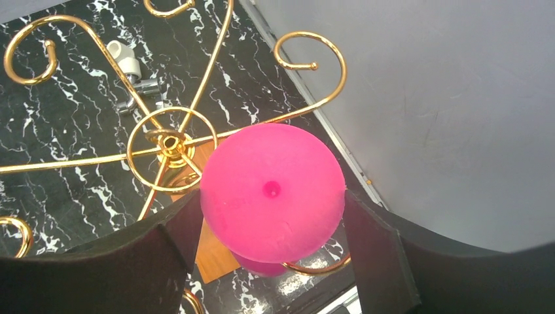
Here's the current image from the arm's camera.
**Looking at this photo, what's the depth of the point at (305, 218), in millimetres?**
around 135 mm

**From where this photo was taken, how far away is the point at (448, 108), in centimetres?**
around 29.5 cm

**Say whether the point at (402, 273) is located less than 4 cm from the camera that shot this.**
no

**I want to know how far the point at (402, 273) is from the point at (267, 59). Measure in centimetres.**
around 54.8 cm

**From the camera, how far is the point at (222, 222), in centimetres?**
around 13.6 cm

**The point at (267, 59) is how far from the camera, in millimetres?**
around 571 mm

